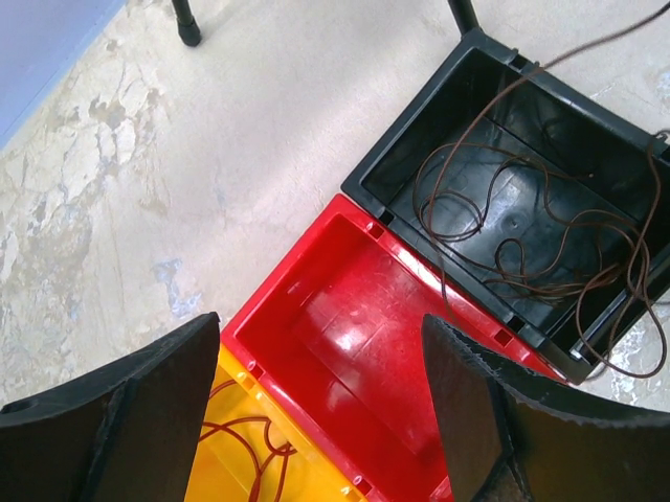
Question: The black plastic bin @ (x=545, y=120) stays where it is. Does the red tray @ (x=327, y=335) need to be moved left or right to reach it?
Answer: right

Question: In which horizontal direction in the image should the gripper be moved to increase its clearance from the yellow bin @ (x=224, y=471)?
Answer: right

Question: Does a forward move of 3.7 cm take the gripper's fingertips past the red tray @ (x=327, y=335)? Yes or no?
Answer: no

